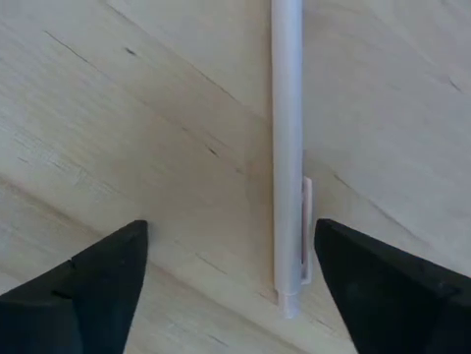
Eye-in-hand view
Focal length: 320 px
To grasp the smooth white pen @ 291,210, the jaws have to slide right.
